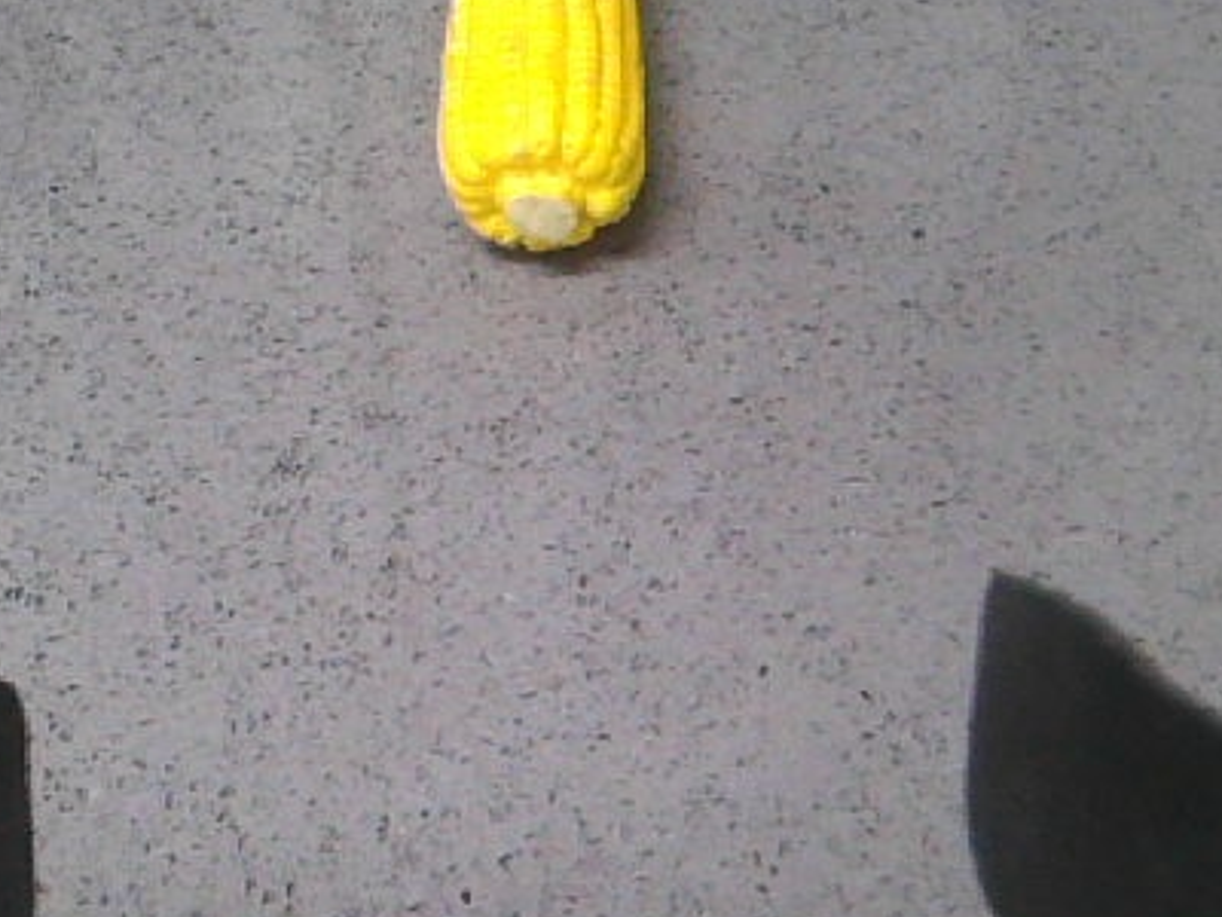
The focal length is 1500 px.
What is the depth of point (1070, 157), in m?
0.396
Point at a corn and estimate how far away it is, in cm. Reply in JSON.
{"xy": [539, 65], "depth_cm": 36.2}
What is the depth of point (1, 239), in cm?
38.7
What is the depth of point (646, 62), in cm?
42.5
